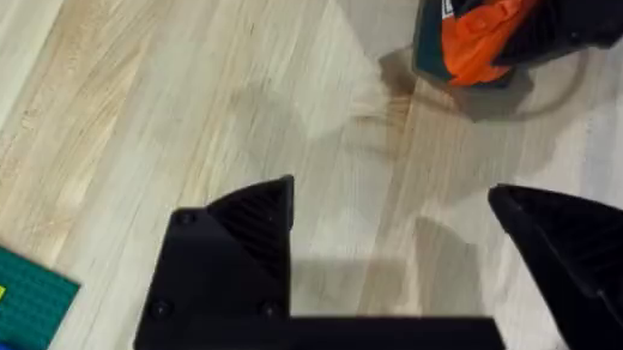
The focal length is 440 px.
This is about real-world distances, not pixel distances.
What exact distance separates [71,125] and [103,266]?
12.1 cm

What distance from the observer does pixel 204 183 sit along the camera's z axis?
34.1 cm

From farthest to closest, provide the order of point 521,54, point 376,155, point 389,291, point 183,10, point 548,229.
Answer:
point 183,10 > point 376,155 > point 389,291 > point 521,54 > point 548,229

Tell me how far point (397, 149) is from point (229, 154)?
133mm

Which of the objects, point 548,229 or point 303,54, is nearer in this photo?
point 548,229

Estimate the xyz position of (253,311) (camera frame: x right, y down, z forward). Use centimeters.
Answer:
(-1.6, 3.7, 11.9)

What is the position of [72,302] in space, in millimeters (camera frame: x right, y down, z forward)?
(-178, 95, 320)

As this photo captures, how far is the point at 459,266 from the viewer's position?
32.7 centimetres

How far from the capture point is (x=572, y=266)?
0.156 m

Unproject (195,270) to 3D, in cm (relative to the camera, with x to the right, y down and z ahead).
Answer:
(-3.5, 2.9, 13.0)

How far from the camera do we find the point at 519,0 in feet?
0.842

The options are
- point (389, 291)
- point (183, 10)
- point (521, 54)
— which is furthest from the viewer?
point (183, 10)

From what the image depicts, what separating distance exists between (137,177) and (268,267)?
0.244m

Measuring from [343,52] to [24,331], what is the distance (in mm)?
326

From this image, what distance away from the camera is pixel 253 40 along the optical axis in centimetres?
37.1

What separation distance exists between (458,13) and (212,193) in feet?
0.720

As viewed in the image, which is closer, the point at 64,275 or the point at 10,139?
the point at 64,275

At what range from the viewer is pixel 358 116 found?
35.4 centimetres

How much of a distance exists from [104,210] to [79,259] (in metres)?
0.041

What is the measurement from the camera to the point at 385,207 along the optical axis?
337 mm

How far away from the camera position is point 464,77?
32.3 centimetres

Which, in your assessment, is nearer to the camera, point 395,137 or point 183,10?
point 395,137

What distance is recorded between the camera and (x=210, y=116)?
1.163 ft
